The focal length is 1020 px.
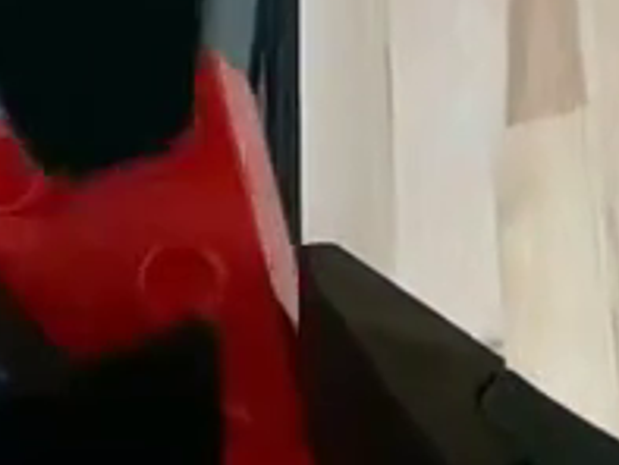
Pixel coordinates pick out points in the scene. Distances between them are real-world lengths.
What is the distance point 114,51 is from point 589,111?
28.8cm

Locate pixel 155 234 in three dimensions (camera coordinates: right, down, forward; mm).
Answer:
(-16, 0, 103)

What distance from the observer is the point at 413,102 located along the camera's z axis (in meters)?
0.388

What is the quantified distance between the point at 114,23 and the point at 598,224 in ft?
0.923

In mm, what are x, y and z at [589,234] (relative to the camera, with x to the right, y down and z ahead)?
(85, 0, 327)

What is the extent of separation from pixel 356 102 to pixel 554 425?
340 millimetres

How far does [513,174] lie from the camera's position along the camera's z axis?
1.150 feet

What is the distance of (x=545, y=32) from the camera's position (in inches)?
13.70

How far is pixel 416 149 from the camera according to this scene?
383 millimetres

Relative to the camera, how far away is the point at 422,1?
0.391 meters

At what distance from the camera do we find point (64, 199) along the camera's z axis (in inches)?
3.95

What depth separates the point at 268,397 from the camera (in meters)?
0.105

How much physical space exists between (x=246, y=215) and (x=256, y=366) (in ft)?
0.049

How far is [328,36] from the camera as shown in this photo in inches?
16.81

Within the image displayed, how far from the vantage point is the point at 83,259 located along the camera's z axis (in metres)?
0.102

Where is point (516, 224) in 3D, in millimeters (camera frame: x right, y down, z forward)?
(67, -3, 347)
